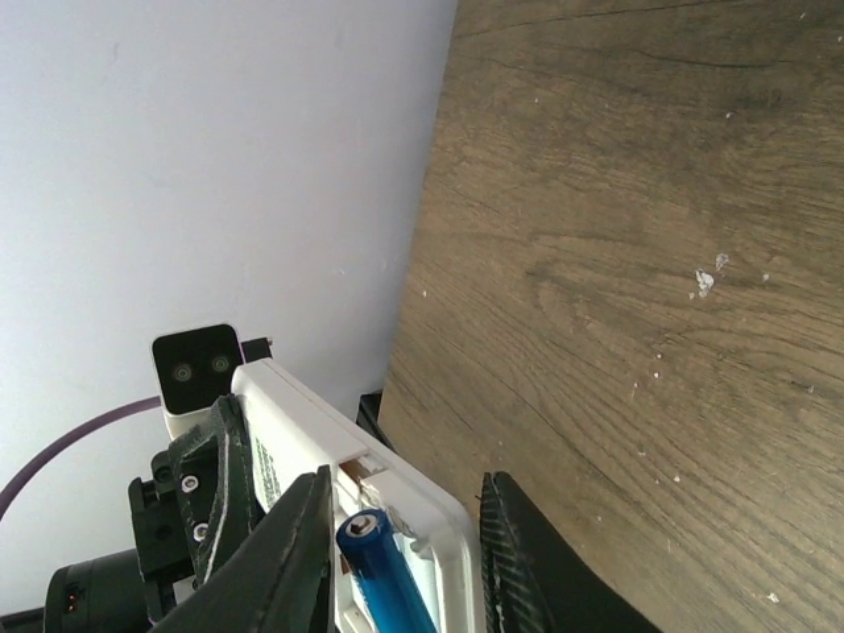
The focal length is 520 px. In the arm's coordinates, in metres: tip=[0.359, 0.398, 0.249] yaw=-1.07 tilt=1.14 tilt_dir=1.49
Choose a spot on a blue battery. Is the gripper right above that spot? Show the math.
Blue battery: at (373, 557)
Spot straight below the gripper: (427, 502)
Error right in the picture ≈ -0.001 m
Error up in the picture ≈ -0.008 m
Picture right, in the arm's axes = (cos(yaw), sin(yaw)) = (cos(-1.07), sin(-1.07)) = (0.480, -0.877)
Picture up, in the arm's axes = (-sin(yaw), cos(yaw)) = (0.877, 0.480)
Move = error right * picture right + error up * picture up = -0.001 * (0.480, -0.877) + (-0.008) * (0.877, 0.480) = (-0.007, -0.003) m
Target = tip + move = (0.359, 0.398) + (-0.007, -0.003) = (0.352, 0.395) m
Length of the move = sqrt((-0.007)^2 + (-0.003)^2) = 0.008 m
Lined up (within 0.02 m)? 0.008 < 0.02, so yes
